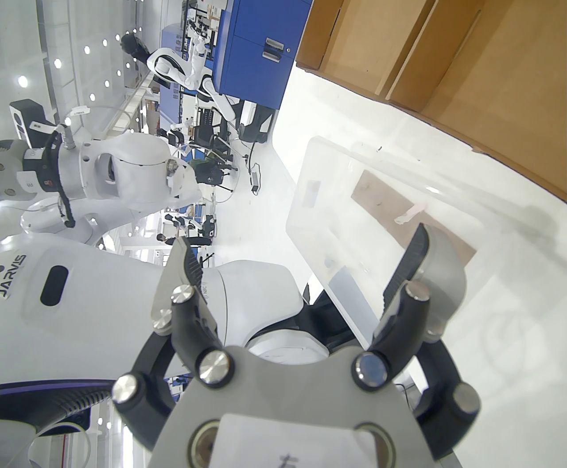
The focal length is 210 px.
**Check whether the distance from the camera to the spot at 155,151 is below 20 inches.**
Yes.

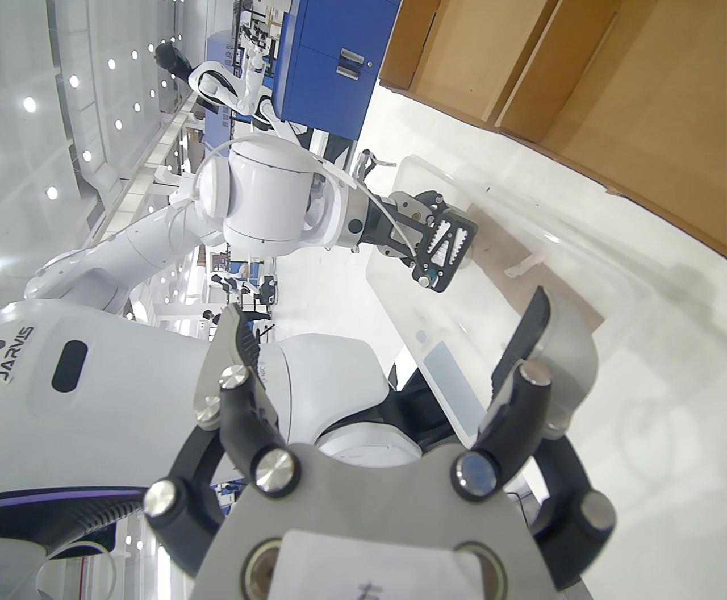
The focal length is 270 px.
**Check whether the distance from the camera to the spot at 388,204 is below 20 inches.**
Yes.

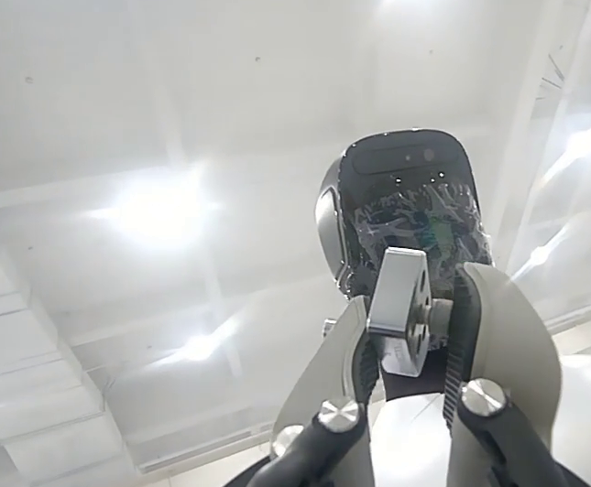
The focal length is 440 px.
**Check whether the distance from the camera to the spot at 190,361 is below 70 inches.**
No.

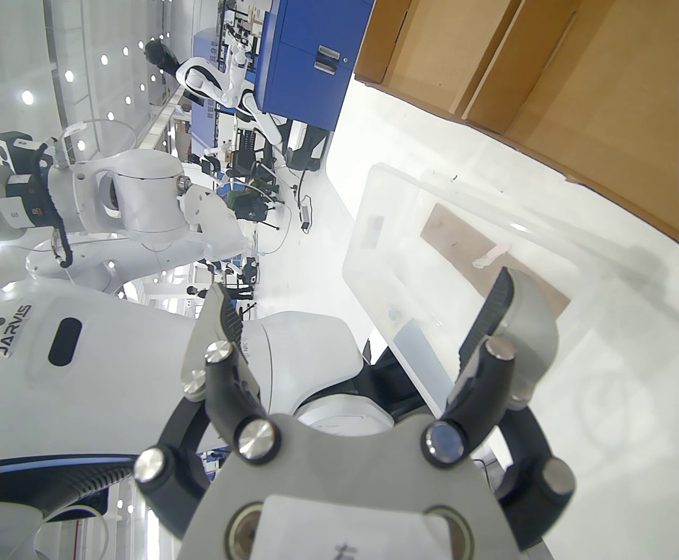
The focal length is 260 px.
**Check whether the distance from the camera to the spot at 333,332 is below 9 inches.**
No.

